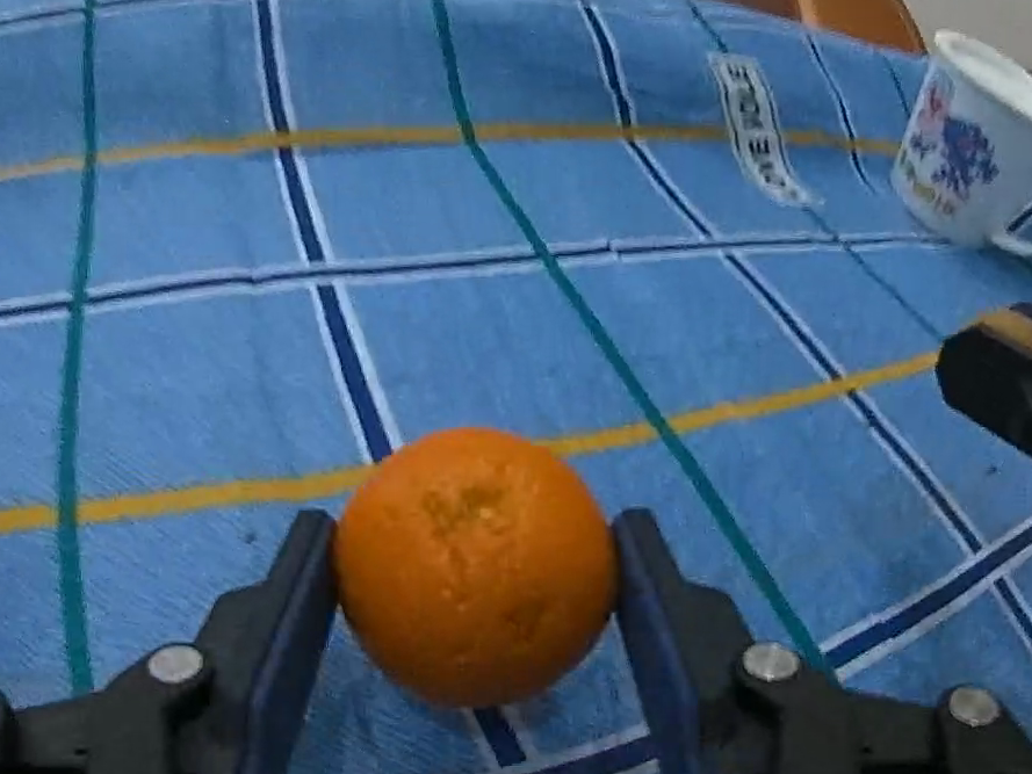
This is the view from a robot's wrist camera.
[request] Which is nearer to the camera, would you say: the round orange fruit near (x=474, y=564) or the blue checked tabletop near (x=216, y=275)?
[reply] the round orange fruit
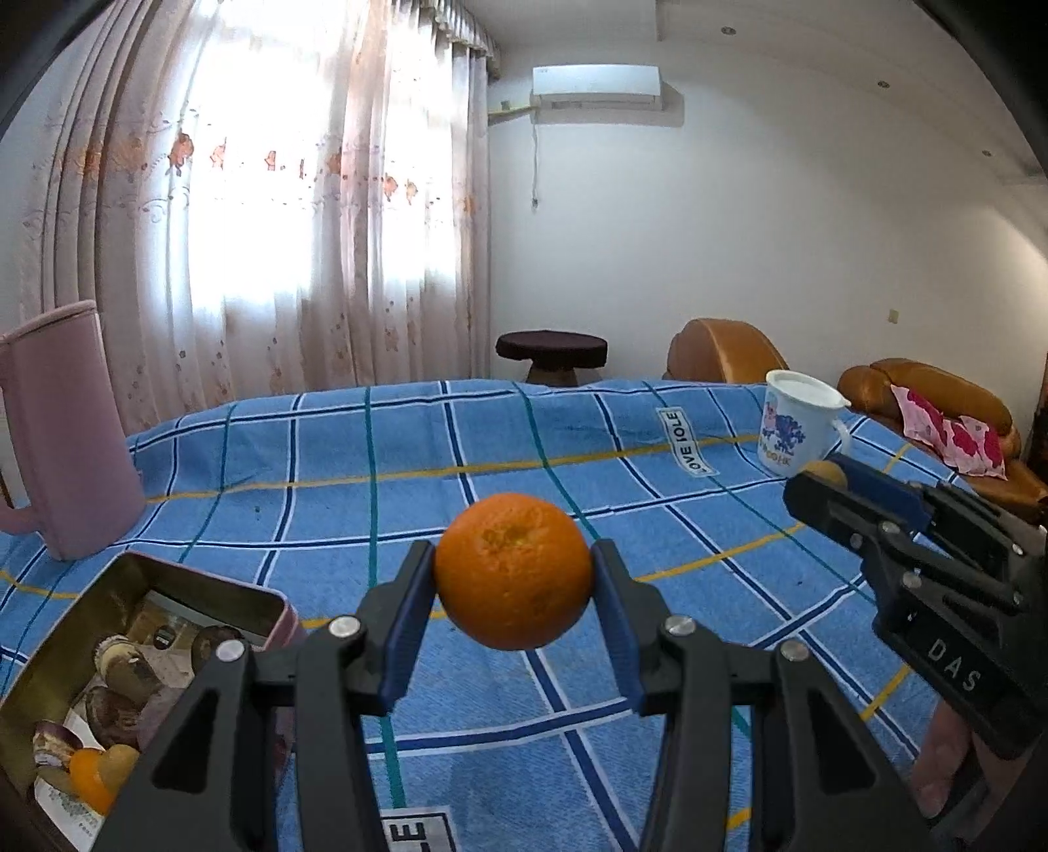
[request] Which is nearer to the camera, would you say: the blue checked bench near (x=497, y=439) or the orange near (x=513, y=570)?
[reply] the orange
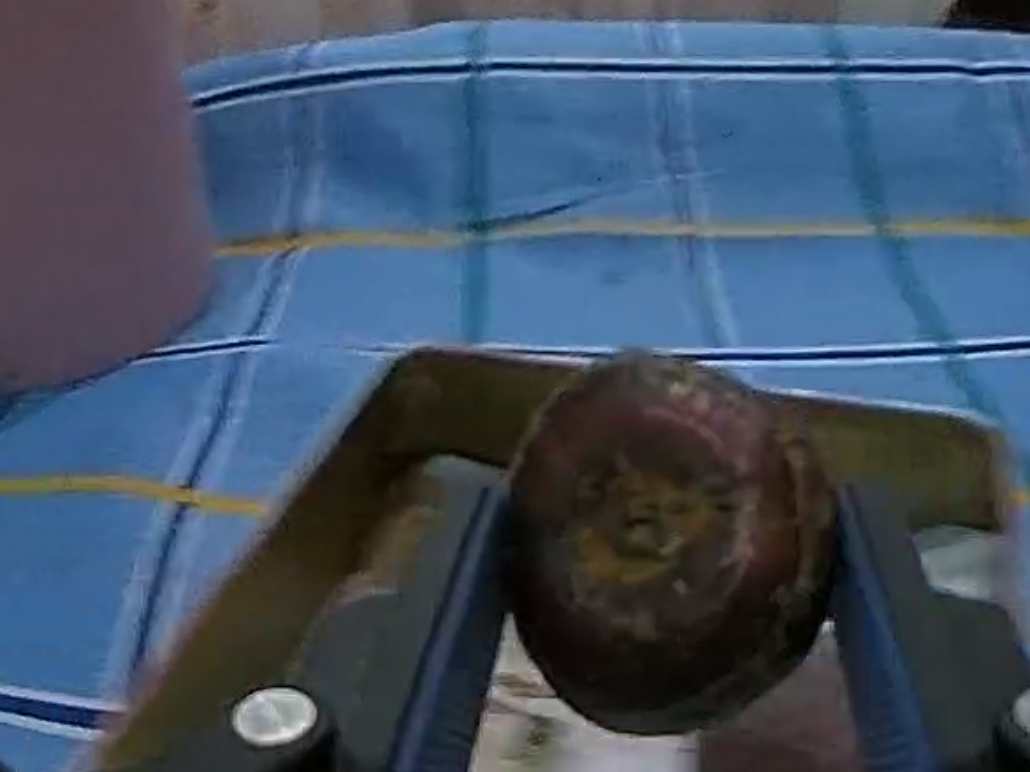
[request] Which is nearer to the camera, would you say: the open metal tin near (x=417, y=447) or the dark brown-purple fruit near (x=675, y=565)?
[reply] the dark brown-purple fruit
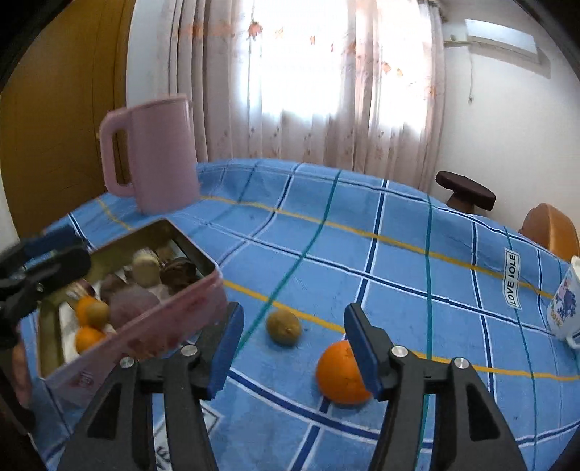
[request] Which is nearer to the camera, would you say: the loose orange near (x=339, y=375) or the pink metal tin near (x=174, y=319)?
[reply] the loose orange
